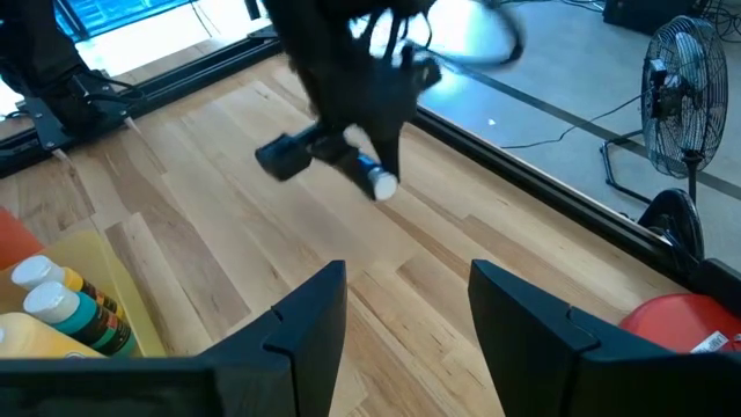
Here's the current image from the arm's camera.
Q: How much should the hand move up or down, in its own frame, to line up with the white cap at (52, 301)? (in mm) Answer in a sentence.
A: For the arm to point straight at the white cap at (52, 301), its up/down shift in the tool frame is 109 millimetres down.
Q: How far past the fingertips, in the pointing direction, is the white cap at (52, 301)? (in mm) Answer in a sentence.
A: In the pointing direction, the distance still to close between the jaws and the white cap at (52, 301) is 142 millimetres.
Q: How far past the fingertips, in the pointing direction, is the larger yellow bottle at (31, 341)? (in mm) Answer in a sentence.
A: In the pointing direction, the distance still to close between the jaws and the larger yellow bottle at (31, 341) is 88 millimetres.
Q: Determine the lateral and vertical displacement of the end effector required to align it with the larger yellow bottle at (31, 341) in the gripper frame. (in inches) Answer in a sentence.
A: In the gripper's own frame, pointing the fingers straight at the larger yellow bottle at (31, 341) calls for a shift of 8.8 inches left and 4.0 inches down.
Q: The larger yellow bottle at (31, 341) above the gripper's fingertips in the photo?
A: No.
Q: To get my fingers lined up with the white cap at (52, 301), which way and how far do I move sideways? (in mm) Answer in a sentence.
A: The side offset from the fingertips to the white cap at (52, 301) works out to 258 millimetres left.
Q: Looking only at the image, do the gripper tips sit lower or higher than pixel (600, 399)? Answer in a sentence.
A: In the image, the gripper tips appear higher than pixel (600, 399).
